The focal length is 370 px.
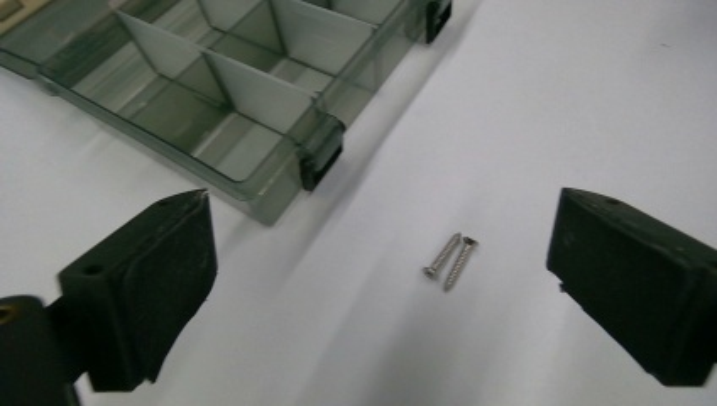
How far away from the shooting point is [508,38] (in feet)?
0.722

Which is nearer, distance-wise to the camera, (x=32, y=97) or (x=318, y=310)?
(x=318, y=310)

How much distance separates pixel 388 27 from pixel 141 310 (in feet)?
0.513

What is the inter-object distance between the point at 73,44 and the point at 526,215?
22.9cm

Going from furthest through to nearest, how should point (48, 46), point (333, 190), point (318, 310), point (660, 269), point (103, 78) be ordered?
point (48, 46) > point (103, 78) > point (333, 190) > point (318, 310) > point (660, 269)

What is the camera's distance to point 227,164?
0.186 m

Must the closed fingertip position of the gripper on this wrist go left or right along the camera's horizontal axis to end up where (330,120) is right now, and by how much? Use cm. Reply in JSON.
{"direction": "left", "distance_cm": 2.2}

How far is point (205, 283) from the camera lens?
0.287 ft

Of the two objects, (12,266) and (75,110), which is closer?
(12,266)

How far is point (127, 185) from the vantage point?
0.185 metres

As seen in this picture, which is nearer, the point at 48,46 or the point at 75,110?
the point at 75,110

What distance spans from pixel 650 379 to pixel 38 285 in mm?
251

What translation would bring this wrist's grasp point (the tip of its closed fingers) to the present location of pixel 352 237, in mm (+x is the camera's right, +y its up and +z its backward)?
(-13, -13, -52)

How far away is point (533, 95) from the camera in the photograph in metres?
0.198

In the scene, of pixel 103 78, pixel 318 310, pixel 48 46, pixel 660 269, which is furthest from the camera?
pixel 48 46

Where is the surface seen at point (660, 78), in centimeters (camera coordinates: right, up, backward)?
(16.5, 6.8, -19.9)

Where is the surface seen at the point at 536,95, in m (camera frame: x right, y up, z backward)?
(0.096, 0.058, -0.197)

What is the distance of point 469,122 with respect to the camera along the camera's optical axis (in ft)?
0.625

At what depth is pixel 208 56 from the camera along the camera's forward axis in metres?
0.170

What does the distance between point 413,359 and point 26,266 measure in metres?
0.177

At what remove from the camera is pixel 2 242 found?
0.173 meters

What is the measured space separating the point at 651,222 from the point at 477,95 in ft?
0.457

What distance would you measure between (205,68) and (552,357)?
19.4cm

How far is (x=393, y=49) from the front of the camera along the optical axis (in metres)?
0.193

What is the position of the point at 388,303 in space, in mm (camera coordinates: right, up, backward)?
(12, -41, -149)

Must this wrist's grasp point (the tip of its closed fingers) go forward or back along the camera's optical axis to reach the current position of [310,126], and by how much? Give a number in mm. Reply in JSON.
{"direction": "forward", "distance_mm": 38}

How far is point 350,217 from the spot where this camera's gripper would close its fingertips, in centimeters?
5.9
